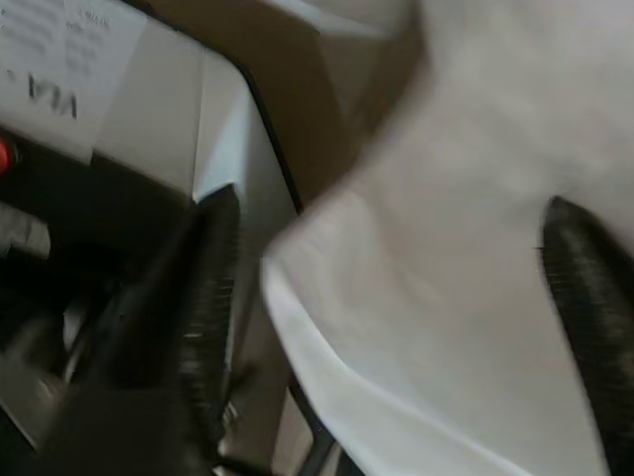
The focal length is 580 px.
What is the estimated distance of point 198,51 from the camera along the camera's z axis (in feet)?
1.234

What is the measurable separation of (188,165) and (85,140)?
0.067 metres

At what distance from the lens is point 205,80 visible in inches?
14.85

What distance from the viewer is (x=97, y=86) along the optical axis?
374 millimetres

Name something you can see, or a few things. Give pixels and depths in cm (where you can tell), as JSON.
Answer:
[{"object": "duvet", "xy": [582, 93]}, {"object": "label", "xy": [36, 48], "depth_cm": 37.0}]

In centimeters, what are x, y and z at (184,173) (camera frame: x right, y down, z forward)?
(-8.7, -4.3, 38.6)

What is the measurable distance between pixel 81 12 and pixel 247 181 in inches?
5.73

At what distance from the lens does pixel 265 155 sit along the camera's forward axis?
39.7 cm

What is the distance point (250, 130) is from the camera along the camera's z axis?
387 millimetres

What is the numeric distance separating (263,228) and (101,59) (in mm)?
151

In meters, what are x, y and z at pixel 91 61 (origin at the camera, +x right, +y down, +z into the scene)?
(-0.142, -0.112, 0.372)

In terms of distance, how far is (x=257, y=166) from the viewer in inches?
15.48

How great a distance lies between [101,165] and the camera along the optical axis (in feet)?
1.267

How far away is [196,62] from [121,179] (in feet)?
0.300

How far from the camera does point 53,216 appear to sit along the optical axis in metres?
0.397
